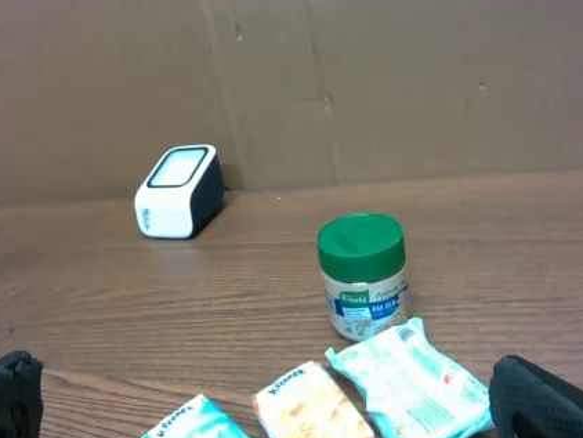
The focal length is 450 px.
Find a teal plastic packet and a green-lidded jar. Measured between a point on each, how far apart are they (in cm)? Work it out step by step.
Teal plastic packet: at (426, 398), depth ≈ 26.5 cm
Green-lidded jar: at (361, 250), depth ≈ 32.1 cm
Gap in the image plane ≈ 8.8 cm
Depth gap = 32.1 - 26.5 = 5.6 cm
Total distance = √(gap in the image plane² + depth gap²) = √(8.8² + 5.6²) = 10.4 cm
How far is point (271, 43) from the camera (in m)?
0.582
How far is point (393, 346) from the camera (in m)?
0.313
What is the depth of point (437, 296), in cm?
38.4
